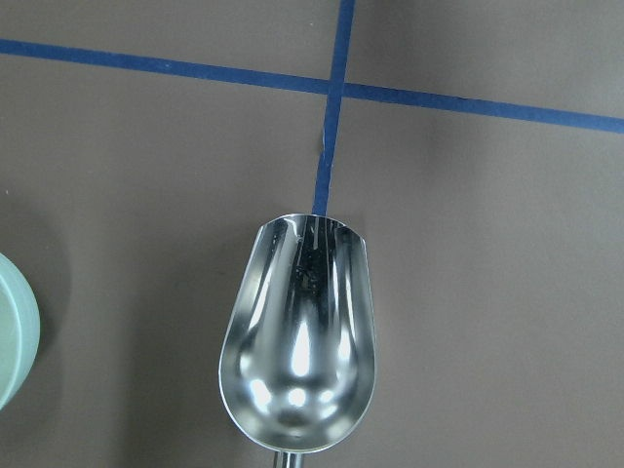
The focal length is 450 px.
Checking: how far is the steel scoop located at (299, 341) from my camera right now? Reply in plain English. Answer: I'd say 0.287 m.
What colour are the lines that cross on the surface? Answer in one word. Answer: Blue
Calculate the distance from pixel (482, 248) to the steel scoop located at (299, 341). Reply in plain English. Answer: Roughly 0.146 m.
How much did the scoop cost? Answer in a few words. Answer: Can't tell from the photo
Say how far pixel (231, 343) is from pixel (257, 160). Reply in plain English. Answer: Just about 0.128 m.
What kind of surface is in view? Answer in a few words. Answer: A flat, greyish-brown surface
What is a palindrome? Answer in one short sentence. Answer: A palindrome is a word or phrase that reads the same forwards and backwards.
